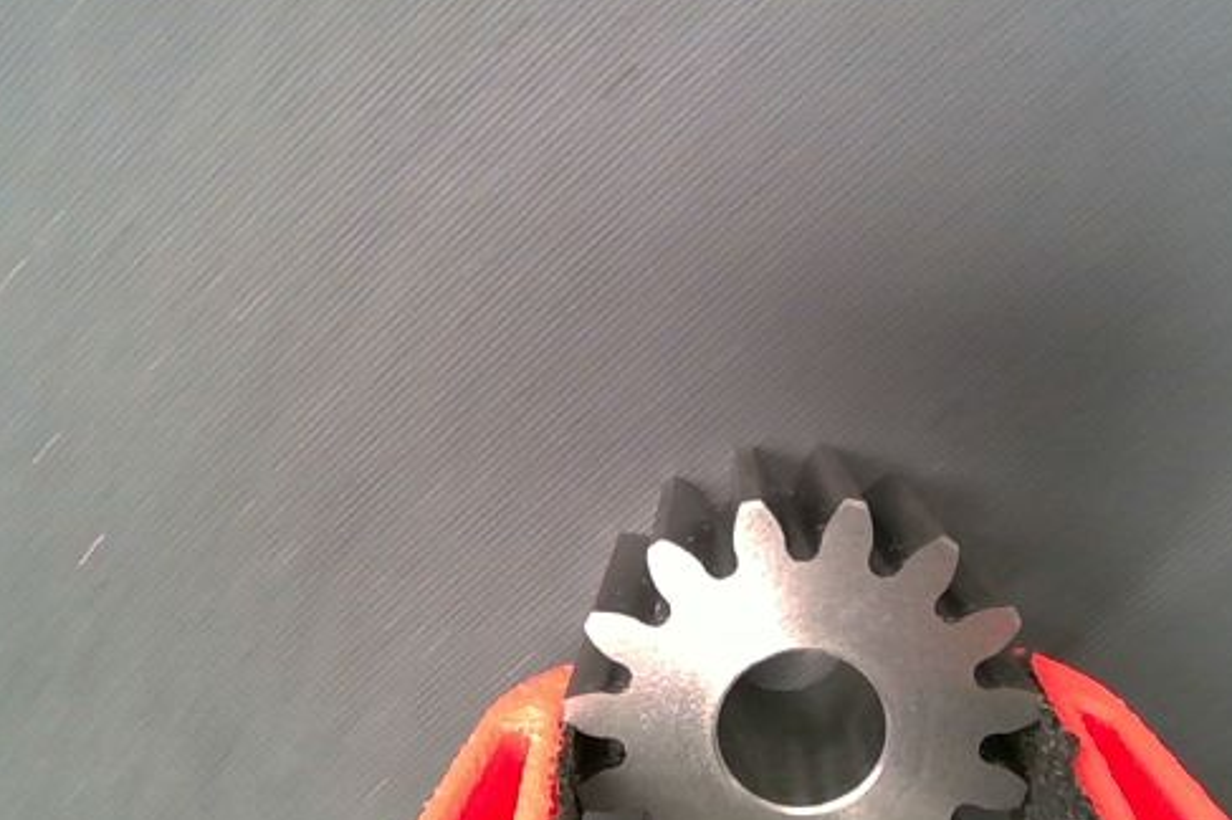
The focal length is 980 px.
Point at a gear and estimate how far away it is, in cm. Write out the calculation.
Position in the image: (798, 722)
Edge pixels: (606, 582), (962, 803)
Apparent size = √((962 - 606)² + (803 - 582)²) = 419 px
Physical size ≈ 3.7 cm
Depth = focal length × physical size / apparent size = 980 × 3.7 / 419 = 8.7 cm
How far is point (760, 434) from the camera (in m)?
0.106
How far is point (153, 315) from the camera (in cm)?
10.5
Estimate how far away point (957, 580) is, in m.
0.090
